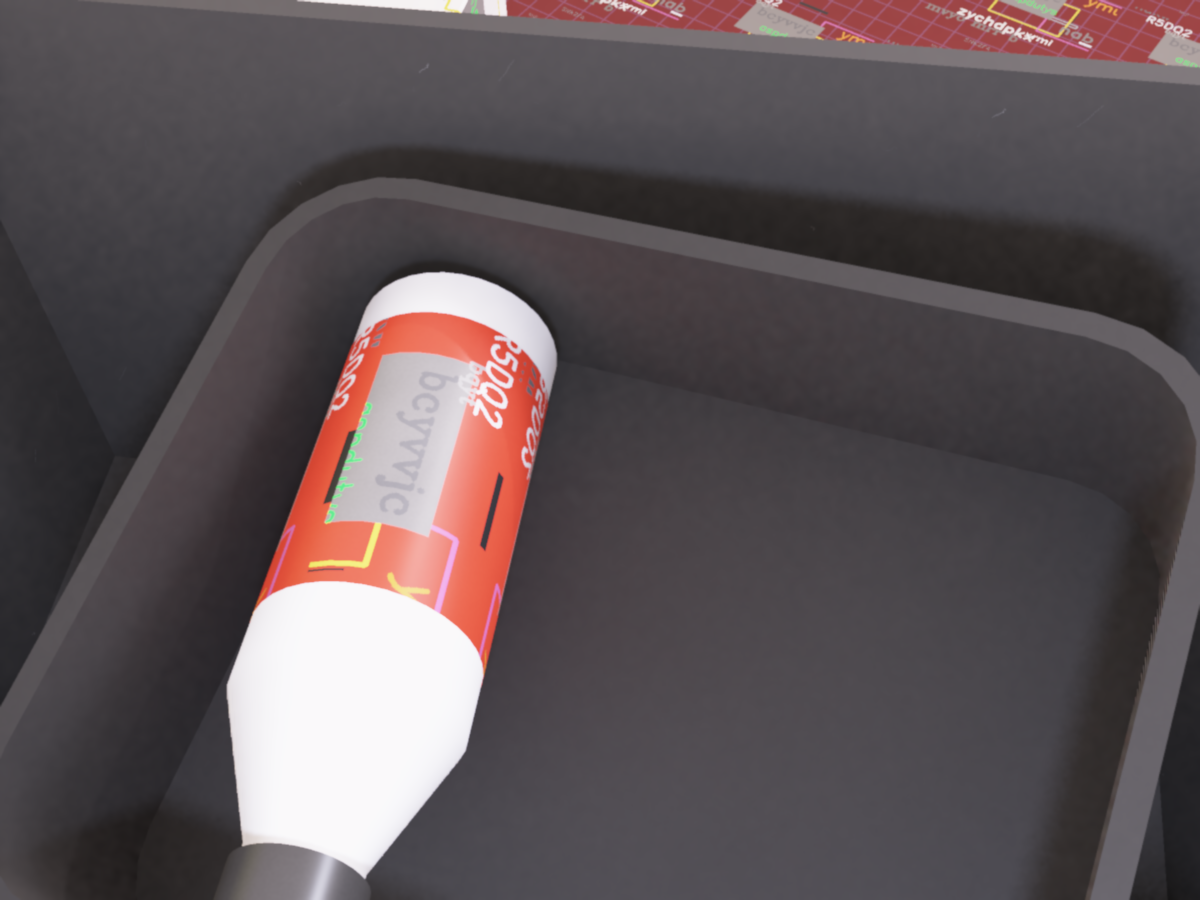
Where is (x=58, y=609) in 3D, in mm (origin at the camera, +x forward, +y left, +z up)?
(350, 124, -37)

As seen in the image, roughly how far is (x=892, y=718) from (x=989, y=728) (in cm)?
2.3

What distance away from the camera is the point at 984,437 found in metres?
0.383

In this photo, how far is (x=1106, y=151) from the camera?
396mm

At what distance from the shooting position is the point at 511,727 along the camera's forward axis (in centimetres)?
38.7

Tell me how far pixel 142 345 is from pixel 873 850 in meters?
0.310

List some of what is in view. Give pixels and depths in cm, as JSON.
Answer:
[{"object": "bottle", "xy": [385, 586], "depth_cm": 32.7}]

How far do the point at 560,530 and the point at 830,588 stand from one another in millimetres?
74

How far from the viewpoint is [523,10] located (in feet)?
7.190

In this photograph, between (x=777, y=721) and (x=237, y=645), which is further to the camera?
(x=237, y=645)

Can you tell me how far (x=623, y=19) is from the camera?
7.130 ft

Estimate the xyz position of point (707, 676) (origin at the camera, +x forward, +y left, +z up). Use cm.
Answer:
(38.3, -2.7, -5.7)

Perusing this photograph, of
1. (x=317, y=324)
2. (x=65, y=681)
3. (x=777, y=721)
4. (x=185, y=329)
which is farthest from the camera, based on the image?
(x=185, y=329)

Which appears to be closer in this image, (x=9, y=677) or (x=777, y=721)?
(x=777, y=721)

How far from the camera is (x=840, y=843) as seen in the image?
1.170 ft

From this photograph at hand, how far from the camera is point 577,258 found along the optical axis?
1.246ft

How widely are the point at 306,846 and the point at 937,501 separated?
0.599ft

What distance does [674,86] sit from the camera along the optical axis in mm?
400
